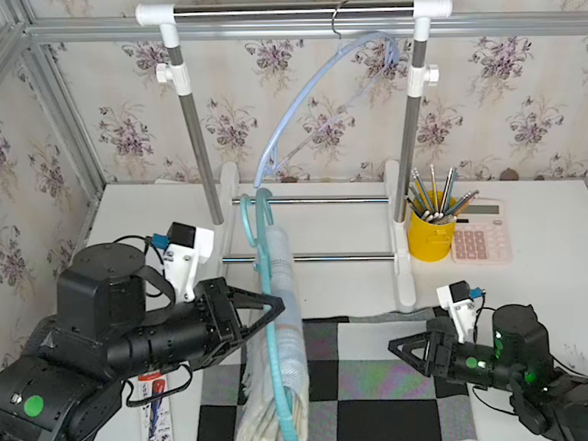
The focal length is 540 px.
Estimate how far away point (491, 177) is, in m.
1.283
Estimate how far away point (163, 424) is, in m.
0.864
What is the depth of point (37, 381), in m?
0.412
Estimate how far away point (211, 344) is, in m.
0.516
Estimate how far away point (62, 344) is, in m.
0.443
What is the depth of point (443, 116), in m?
1.159
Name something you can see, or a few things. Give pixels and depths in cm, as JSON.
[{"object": "pencils in cup", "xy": [432, 204], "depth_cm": 106.5}, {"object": "yellow pencil cup", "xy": [427, 241], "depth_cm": 103.7}]
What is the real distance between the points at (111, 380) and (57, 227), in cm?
78.6
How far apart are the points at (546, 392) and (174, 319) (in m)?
0.466
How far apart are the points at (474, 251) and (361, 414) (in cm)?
41.2
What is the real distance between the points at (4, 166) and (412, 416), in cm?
81.8
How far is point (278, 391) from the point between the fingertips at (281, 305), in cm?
9.1
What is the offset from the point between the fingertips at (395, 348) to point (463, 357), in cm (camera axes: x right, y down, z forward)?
8.7, -0.4, -7.6
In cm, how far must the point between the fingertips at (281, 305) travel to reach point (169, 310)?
13.0
